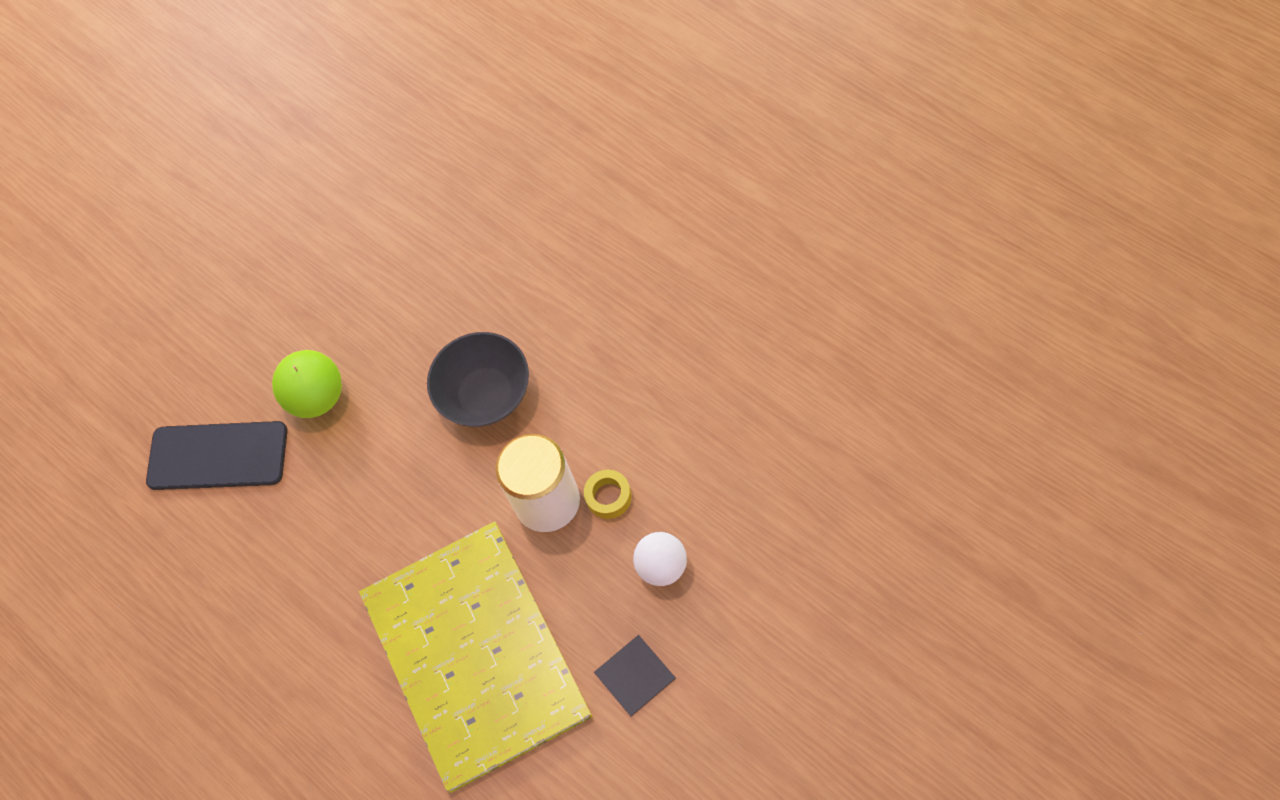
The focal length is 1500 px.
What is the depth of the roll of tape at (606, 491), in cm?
175.0
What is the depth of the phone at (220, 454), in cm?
178.9
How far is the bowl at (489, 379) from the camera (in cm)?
170.8
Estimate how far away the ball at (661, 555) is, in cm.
155.7
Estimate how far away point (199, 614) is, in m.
1.66
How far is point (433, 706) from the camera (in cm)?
156.9
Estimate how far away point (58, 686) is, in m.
1.64
